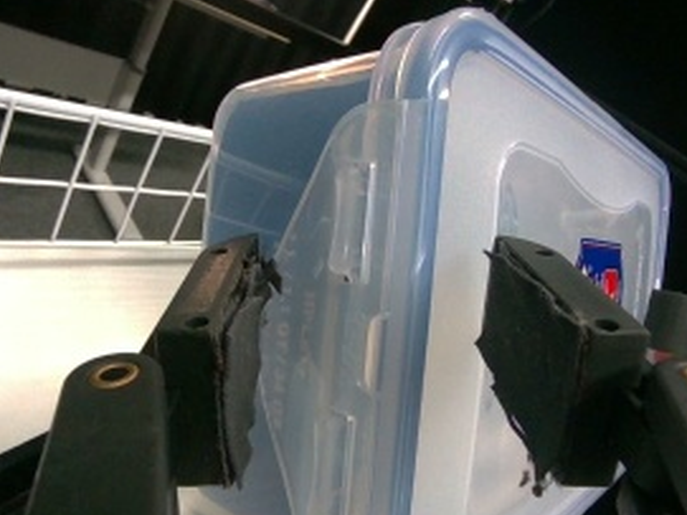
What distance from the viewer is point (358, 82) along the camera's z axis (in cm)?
10.4

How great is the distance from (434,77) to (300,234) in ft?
0.124

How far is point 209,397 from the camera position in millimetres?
75

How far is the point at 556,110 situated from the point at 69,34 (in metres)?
1.841

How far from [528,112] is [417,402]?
0.280ft

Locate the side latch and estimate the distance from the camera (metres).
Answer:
(346, 341), 0.101 metres

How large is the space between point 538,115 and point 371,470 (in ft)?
0.348

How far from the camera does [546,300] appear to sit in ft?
0.260

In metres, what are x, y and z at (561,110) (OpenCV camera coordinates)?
(0.066, -0.045, 0.170)

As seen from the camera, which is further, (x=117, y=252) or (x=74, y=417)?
(x=117, y=252)

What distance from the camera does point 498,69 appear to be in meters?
0.121

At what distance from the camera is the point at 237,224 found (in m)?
0.137

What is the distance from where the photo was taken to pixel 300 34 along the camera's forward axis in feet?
4.264

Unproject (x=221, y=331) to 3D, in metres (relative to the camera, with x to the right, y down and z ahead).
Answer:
(-0.017, 0.010, 0.077)

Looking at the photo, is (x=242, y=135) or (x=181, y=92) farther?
(x=181, y=92)

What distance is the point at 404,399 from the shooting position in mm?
96

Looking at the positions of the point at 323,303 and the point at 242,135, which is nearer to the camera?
the point at 323,303

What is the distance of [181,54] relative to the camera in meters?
1.950
